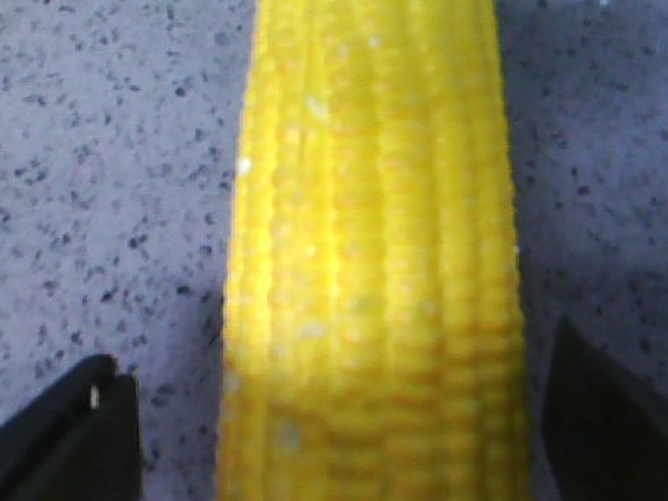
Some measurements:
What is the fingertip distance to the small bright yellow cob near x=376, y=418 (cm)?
1.2 centimetres

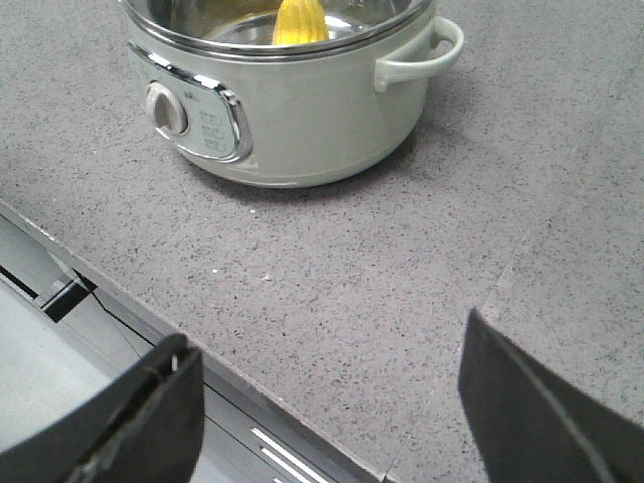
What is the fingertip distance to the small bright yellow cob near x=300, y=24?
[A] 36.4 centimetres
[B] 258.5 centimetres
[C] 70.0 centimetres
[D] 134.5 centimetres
A

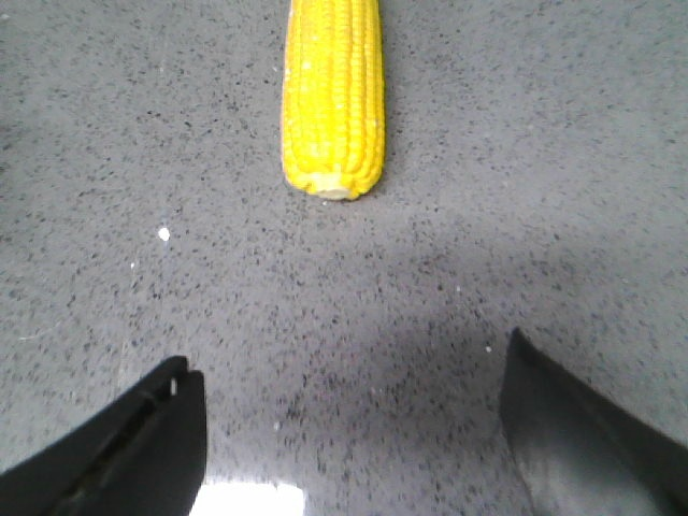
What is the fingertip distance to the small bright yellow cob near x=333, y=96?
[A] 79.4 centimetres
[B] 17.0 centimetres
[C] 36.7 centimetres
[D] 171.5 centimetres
B

